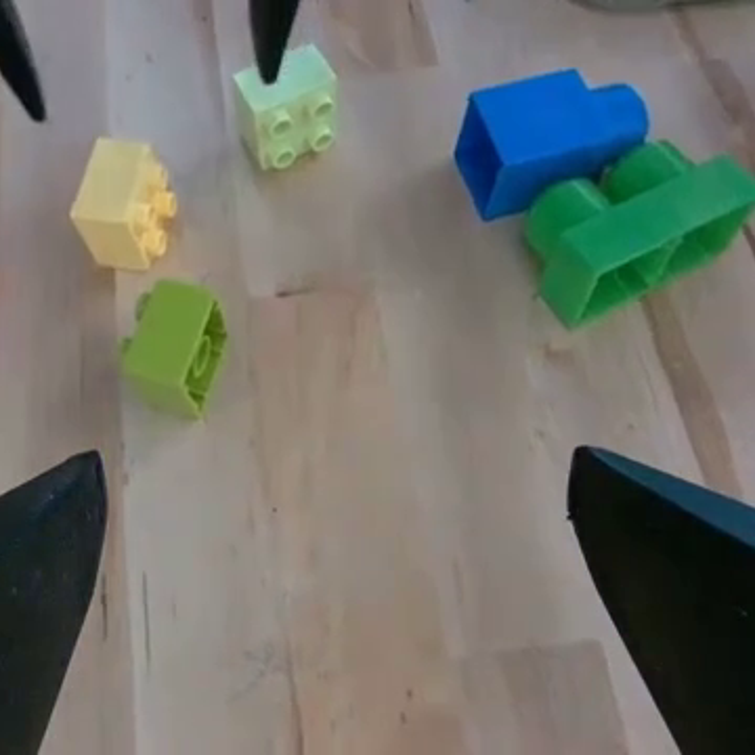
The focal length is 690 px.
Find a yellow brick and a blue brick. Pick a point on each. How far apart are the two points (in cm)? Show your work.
Yellow brick: pixel (122, 210), depth ≈ 21.7 cm
Blue brick: pixel (548, 128), depth ≈ 22.1 cm
Offset in the image plane ≈ 14.0 cm
Depth offset = 22.1 − 21.7 = 0.4 cm
Distance = √(offset in the image plane² + depth offset²) = √(14.0² + 0.4²) = 14.0 cm
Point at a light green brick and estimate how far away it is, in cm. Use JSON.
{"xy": [290, 108], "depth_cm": 23.3}
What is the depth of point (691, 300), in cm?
22.9
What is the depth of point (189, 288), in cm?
20.5
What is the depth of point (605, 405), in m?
0.218
